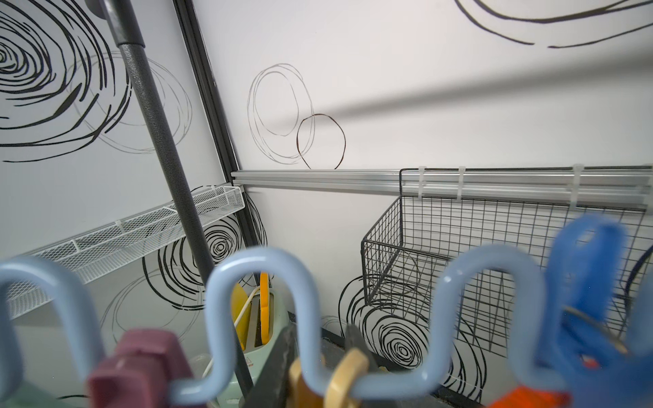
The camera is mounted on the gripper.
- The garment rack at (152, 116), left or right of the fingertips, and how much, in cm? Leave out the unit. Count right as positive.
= -14.4
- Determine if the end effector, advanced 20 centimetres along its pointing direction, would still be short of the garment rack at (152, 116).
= Nope.
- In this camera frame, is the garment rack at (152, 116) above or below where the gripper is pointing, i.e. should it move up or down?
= up
